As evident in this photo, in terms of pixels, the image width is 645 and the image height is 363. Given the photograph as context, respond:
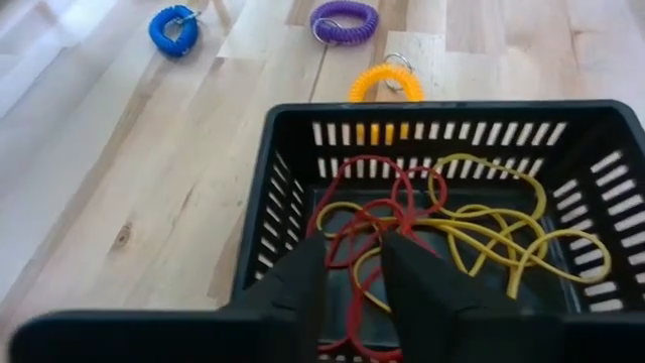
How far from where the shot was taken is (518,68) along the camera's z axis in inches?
9.11

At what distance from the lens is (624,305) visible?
0.414 ft

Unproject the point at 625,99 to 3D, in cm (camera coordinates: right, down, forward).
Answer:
(19.4, -5.5, 20.9)

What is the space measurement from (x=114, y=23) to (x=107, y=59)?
5.4 cm

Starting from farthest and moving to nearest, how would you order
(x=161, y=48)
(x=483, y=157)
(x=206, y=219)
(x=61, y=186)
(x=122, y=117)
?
(x=161, y=48), (x=122, y=117), (x=61, y=186), (x=206, y=219), (x=483, y=157)

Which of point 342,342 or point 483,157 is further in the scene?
point 483,157

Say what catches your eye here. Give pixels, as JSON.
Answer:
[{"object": "red band", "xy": [355, 234]}]

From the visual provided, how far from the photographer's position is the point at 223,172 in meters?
0.20

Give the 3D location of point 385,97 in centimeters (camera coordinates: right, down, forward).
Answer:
(4.1, -6.0, 22.4)

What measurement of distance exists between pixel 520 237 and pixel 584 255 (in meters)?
0.03

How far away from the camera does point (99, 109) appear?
0.24 metres

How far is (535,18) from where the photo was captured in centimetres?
25.8

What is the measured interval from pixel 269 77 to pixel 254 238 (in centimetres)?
16.1

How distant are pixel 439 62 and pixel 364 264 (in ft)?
0.54

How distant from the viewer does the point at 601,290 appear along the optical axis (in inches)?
5.37

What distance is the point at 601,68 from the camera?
0.738ft

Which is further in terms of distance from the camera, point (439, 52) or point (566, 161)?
point (439, 52)

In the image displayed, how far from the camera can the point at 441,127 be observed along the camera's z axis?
6.00 inches
